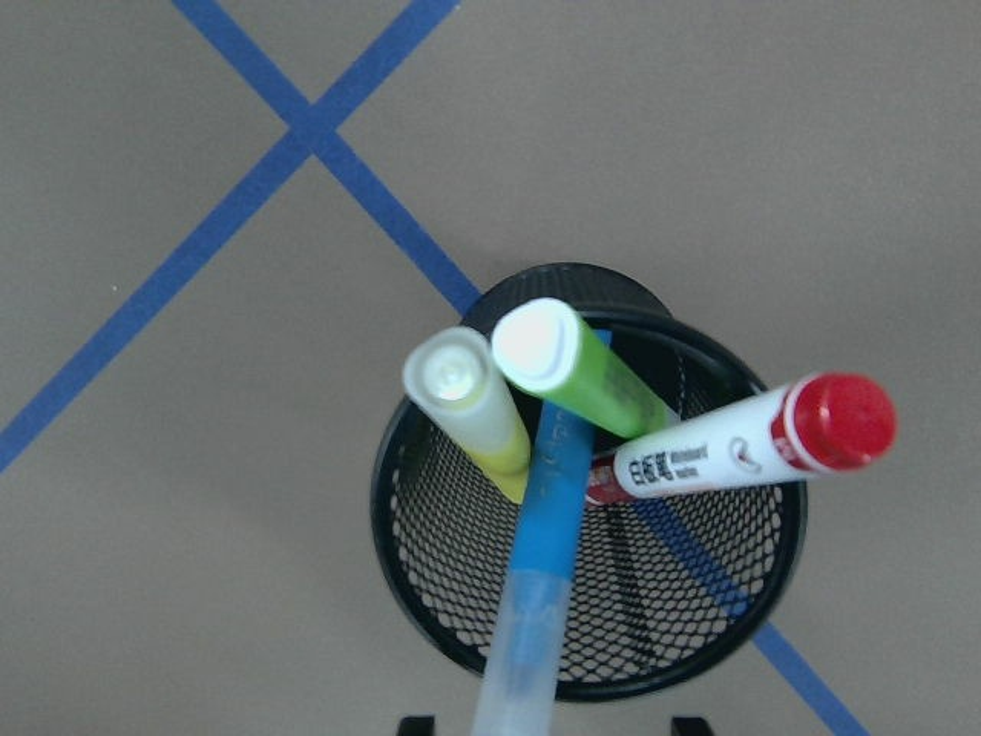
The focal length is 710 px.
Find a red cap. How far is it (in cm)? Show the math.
Location: (843, 410)
Endpoints: (822, 374), (866, 463)
Size in the image = √((866 − 822)² + (463 − 374)²) = 99 px
Real size ≈ 1.4 cm
Depth = focal length × real size ÷ size in the image = 710 × 1.4 ÷ 99 = 10.0 cm
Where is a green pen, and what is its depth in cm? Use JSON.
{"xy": [549, 353], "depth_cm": 11.7}
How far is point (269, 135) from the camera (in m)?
0.222
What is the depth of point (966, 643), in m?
0.251
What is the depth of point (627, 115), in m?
0.213
